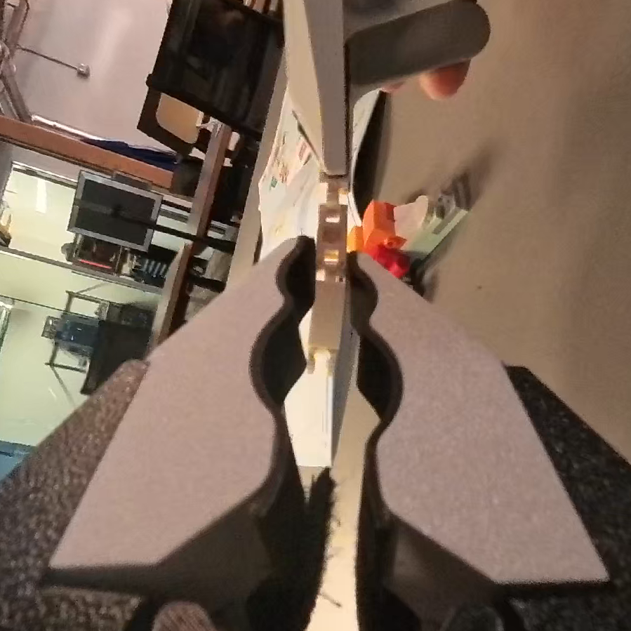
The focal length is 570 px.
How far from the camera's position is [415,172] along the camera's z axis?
276 millimetres

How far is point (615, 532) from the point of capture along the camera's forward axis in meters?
0.068

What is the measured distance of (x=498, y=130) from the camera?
215mm

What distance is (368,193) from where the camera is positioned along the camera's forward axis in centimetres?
33.2

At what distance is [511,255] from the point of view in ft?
0.613

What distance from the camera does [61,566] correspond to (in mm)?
65

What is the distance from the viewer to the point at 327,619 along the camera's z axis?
244 mm

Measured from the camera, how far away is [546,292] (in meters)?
0.167

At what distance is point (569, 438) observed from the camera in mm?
81
